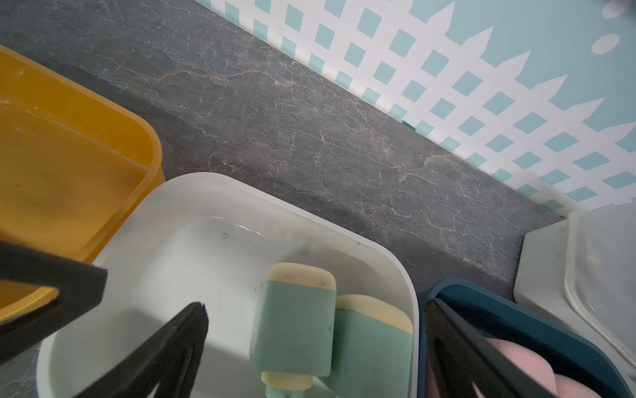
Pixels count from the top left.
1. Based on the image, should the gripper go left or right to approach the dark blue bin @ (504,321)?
Right.
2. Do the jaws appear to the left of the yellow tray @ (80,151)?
Nope.
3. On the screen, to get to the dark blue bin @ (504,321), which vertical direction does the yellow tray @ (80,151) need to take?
Down.
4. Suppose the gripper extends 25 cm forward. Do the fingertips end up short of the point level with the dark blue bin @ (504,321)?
Nope.
